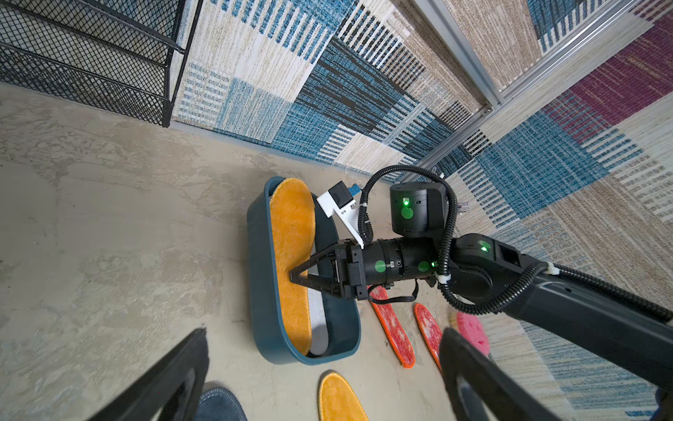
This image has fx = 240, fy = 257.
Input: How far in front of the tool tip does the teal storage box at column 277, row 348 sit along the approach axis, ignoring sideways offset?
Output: 10.4 centimetres
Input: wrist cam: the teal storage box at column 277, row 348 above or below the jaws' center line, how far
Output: down 16.5 centimetres
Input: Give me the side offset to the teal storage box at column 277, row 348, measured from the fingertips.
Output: left 5.4 centimetres
